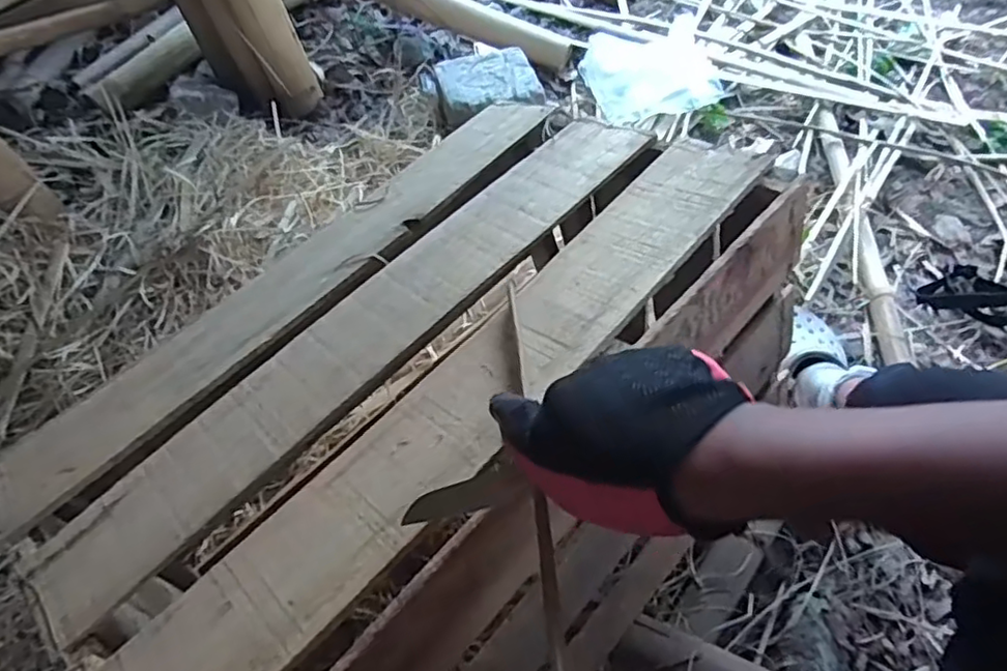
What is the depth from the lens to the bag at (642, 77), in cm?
134.5
